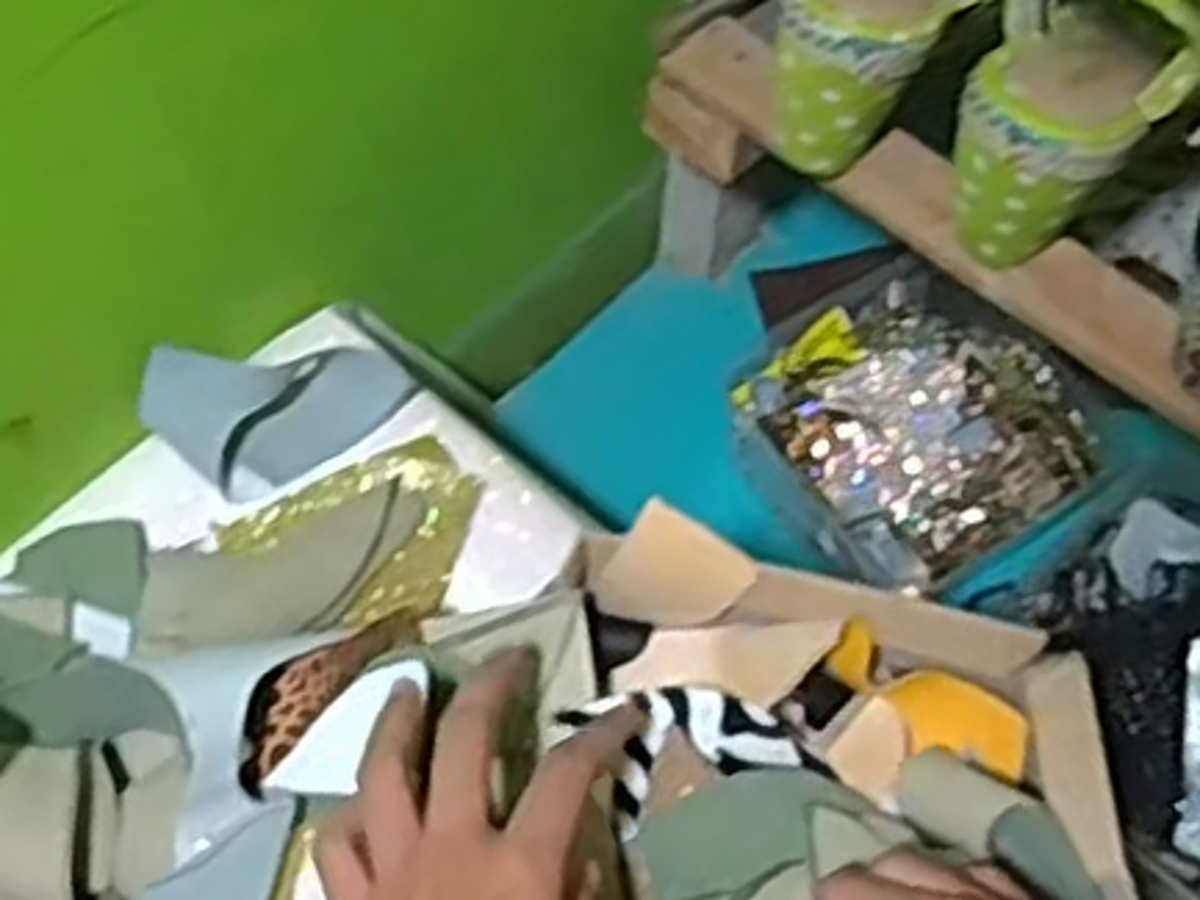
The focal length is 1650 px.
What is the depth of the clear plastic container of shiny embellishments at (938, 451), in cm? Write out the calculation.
Edges: (785, 519), (1040, 347)
Physical size ≈ 15.8 cm
Size in pixels = sqrt((1040 - 785)^2 + (519 - 347)^2) = 308 px
Depth = focal length * physical size / size in pixels = 1650 * 15.8 / 308 = 84.6 cm
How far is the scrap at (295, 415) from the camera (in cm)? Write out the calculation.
Edges: (139, 389), (415, 389)
Physical size ≈ 12.1 cm
Size in pixels = 415 - 139 = 276 px
Depth = focal length * physical size / size in pixels = 1650 * 12.1 / 276 = 72.3 cm
